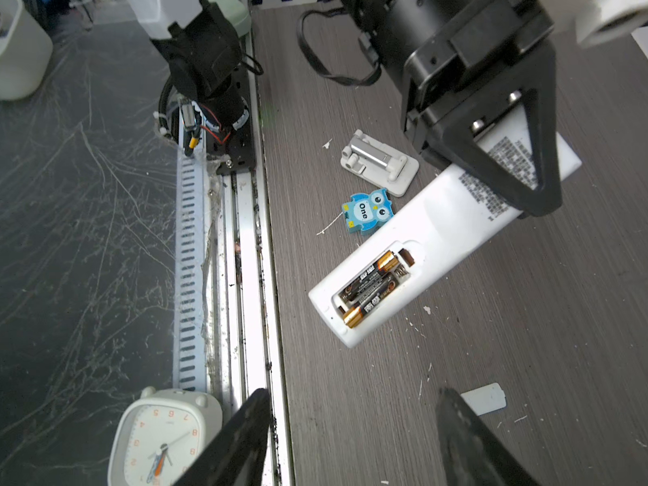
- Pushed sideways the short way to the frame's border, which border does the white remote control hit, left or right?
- right
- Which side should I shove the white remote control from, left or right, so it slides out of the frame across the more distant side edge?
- right
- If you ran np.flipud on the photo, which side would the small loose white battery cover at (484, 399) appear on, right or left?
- right
